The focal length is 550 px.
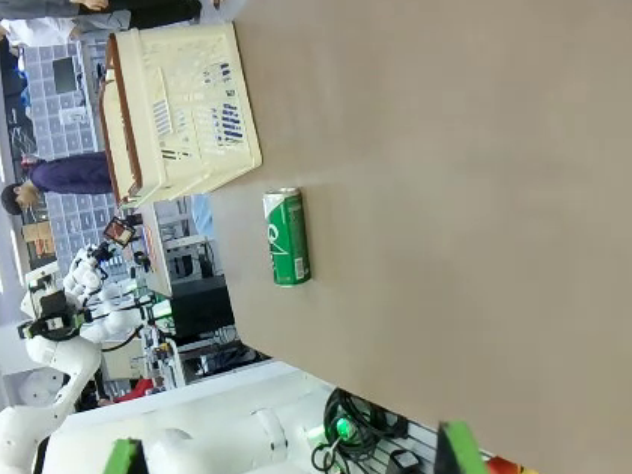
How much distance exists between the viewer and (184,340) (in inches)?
130.52

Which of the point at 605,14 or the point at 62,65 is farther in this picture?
the point at 62,65

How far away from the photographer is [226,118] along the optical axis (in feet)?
2.712

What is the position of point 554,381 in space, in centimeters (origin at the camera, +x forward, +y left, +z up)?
(36.4, -17.7, -10.2)

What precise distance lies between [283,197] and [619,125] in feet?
1.598

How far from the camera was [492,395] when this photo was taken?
0.431m

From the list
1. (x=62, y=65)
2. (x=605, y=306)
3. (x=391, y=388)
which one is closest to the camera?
(x=605, y=306)

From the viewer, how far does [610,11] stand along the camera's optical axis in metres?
0.267

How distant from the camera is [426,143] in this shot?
464mm

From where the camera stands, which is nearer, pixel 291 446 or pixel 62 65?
pixel 291 446

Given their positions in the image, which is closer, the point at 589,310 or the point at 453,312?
the point at 589,310

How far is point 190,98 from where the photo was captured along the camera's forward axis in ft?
2.618

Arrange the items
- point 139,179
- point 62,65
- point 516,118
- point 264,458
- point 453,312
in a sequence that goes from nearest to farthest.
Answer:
point 516,118 → point 453,312 → point 139,179 → point 264,458 → point 62,65

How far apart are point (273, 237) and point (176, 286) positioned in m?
2.771

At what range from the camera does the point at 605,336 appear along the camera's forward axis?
316 mm

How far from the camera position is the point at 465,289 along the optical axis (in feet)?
1.472

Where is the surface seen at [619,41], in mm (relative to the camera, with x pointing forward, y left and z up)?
(268, -176, 114)

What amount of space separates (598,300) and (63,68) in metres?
6.487

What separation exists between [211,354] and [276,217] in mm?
3229

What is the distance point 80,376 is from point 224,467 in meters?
0.443

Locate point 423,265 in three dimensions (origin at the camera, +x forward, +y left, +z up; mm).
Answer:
(503, -101, -26)

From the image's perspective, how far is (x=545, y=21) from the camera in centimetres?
31.5

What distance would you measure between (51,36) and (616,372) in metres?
3.847
